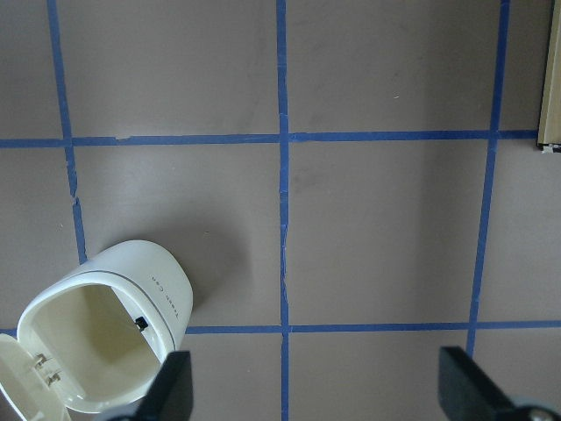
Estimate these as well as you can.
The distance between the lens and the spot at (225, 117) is 450 millimeters.
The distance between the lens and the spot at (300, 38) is 431 millimeters.
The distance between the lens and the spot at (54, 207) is 474 millimeters.
